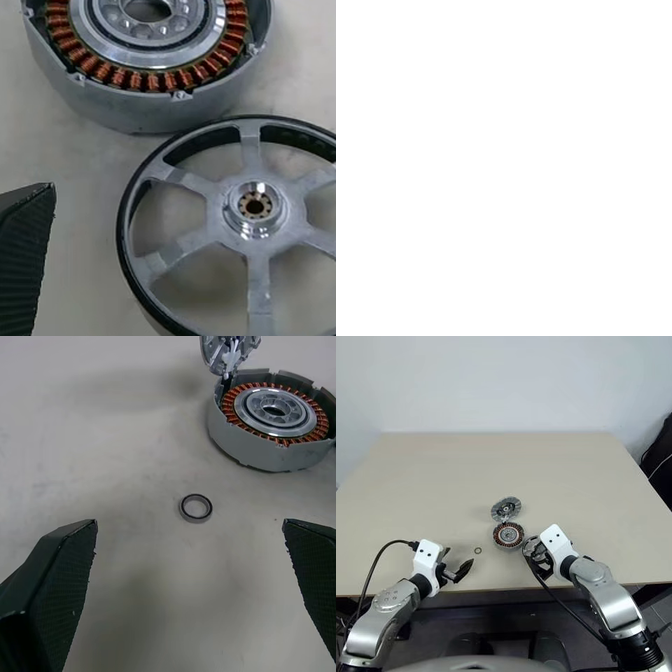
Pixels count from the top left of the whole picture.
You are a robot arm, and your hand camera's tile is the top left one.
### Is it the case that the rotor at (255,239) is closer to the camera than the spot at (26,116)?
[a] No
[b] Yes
b

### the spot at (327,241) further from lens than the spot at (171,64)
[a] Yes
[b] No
b

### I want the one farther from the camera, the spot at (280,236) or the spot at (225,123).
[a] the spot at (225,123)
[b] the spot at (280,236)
a

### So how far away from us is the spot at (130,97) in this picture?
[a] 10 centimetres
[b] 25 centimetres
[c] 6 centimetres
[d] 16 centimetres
d

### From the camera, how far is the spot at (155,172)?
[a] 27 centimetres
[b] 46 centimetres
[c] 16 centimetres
c

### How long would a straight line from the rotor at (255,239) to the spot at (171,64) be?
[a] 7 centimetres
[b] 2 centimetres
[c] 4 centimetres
a

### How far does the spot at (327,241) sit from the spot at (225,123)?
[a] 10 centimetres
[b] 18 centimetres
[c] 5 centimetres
c

